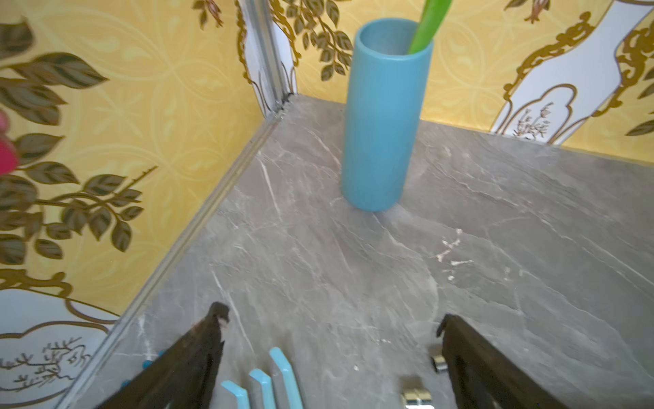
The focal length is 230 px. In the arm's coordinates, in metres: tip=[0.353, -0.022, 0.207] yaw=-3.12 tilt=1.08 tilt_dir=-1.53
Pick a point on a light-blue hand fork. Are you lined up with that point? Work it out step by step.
Light-blue hand fork: at (257, 374)
Where the gripper would land if it went straight down: (334, 354)
Error right in the image ~ -0.082 m
Error up in the image ~ -0.016 m
Image right, in the arm's axes = (cos(yaw), sin(yaw)) = (cos(-3.12), sin(-3.12)) = (-1.000, -0.022)
Image up, in the arm's axes = (-sin(yaw), cos(yaw)) = (0.022, -1.000)
Move = error right * image right + error up * image up = -0.082 * (-1.000, -0.022) + (-0.016) * (0.022, -1.000) = (0.082, 0.018) m
Goal = tip + move = (0.353, -0.022) + (0.082, 0.018) = (0.435, -0.004) m
Distance to move = sqrt(0.082**2 + 0.018**2) = 0.084 m
Lined up (within 0.02 m)? 0.084 >= 0.02, so no
